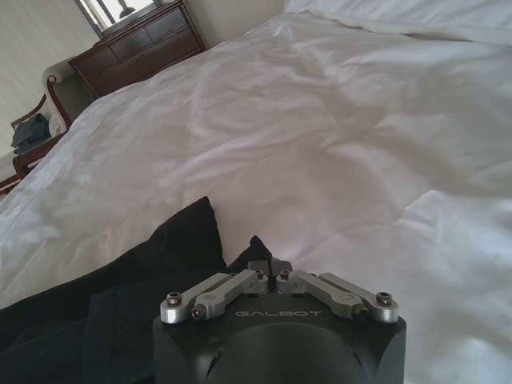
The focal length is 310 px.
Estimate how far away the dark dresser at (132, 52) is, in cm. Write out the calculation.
True size ≈ 109.8 cm
Edge pixels: (83, 77), (191, 23)
Size in pixels = √((191 - 83)² + (77 - 23)²) = 121 px
Depth = focal length · true size / size in pixels = 310 · 109.8 / 121 = 281.3 cm
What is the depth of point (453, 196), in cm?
23.9
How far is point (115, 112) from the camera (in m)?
1.12
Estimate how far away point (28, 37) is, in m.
3.00
